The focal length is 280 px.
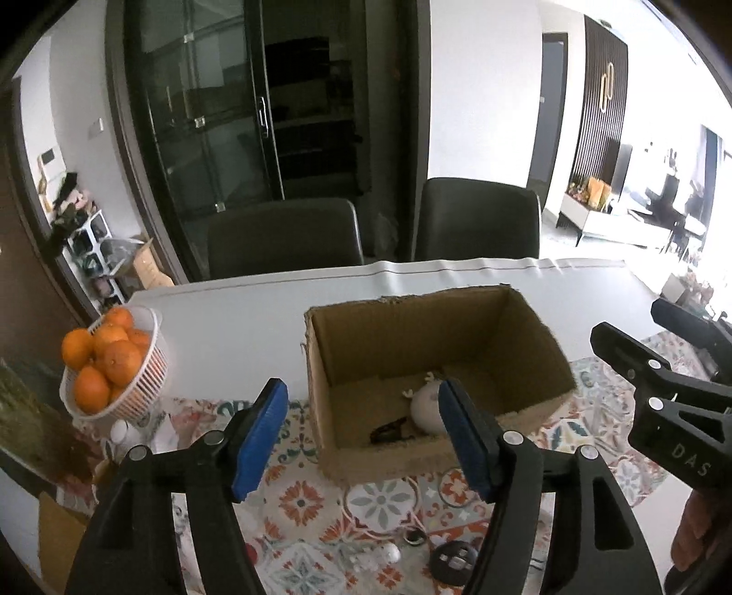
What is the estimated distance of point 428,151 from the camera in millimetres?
1131

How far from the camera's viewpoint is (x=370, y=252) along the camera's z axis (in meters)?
1.814

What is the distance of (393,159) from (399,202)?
0.873 feet

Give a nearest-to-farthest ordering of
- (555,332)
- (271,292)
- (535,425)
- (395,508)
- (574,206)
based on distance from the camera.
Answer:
1. (535,425)
2. (395,508)
3. (555,332)
4. (271,292)
5. (574,206)

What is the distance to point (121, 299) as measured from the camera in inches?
50.67

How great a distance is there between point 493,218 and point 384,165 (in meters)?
0.908

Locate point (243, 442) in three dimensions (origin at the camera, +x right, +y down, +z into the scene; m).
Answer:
(-0.037, 0.041, 0.076)

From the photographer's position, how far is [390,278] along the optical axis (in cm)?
54.5

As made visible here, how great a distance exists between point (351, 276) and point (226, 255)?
1.000 feet

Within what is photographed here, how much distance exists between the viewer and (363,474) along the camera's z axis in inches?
9.24

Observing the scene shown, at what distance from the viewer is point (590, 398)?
0.328 metres

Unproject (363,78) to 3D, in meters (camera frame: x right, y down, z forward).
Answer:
(0.006, -1.160, 1.051)

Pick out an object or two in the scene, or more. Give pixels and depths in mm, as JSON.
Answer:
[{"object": "small black clip", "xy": [389, 430], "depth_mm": 311}, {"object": "patterned tile mat", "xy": [320, 499], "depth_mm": 271}, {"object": "bench", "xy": [238, 321], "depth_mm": 482}, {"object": "round white toy", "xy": [428, 405], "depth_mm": 310}]

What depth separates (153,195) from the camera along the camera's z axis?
1.177 metres

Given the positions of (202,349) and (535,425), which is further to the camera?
(202,349)

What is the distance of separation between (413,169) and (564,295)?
1012 millimetres

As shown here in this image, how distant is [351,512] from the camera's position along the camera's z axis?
0.259 m

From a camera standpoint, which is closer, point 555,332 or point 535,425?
point 535,425
